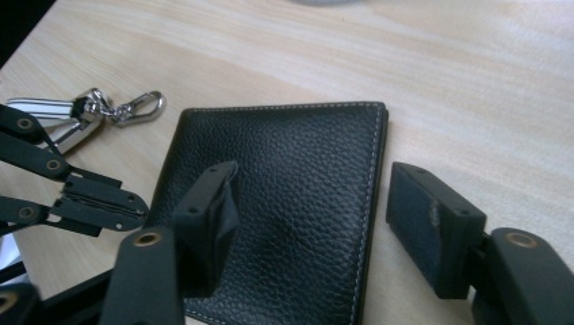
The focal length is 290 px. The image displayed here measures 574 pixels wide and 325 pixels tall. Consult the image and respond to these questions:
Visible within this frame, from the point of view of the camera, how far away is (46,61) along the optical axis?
13.00 inches

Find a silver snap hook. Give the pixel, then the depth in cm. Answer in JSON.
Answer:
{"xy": [138, 104], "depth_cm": 21.4}

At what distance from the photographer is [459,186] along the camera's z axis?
0.356 ft

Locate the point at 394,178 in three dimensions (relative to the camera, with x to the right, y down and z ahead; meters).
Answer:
(0.034, 0.005, 0.092)

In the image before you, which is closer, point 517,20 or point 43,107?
point 517,20

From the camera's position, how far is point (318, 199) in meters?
0.120

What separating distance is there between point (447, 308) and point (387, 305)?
0.019m

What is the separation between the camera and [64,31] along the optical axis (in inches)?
13.50

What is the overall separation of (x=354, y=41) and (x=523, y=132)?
0.087 m

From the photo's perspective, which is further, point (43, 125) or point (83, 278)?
point (43, 125)

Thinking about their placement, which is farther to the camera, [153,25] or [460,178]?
[153,25]

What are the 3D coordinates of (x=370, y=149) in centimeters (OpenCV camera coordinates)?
(3.4, -0.6, 11.9)

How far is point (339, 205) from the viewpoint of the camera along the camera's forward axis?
0.379 feet

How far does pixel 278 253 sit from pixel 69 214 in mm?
99

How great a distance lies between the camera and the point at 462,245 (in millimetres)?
68

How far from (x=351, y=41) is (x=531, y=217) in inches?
4.39

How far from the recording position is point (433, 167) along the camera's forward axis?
0.115m

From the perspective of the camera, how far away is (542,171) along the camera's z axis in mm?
100
